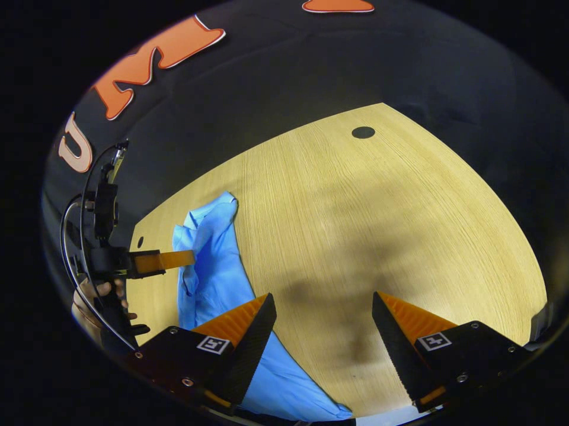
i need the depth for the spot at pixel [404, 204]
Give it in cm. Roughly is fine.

Depth: 24 cm.

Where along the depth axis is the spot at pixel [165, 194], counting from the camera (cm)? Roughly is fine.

It's roughly 64 cm from the lens.

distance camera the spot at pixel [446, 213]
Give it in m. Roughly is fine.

0.20 m.

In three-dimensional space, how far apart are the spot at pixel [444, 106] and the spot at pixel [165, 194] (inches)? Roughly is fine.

I get 40 in.

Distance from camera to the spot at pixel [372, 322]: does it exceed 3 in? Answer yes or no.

yes

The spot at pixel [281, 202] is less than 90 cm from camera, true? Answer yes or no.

yes

